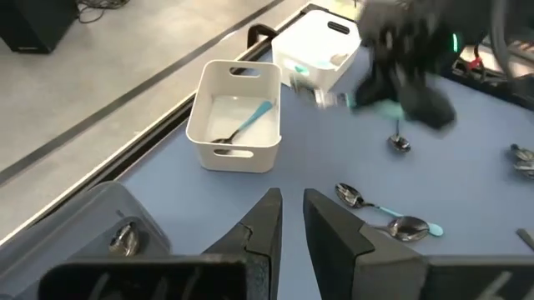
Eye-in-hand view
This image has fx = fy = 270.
### Which is it in the photo: is the grey bin at pixel 108,233 to the left or to the right of the teal-handled spoon at pixel 263,109?
Left

### Vertically in the frame, which direction is the grey bin at pixel 108,233 from the teal-handled spoon at pixel 263,109: down or up?
Down

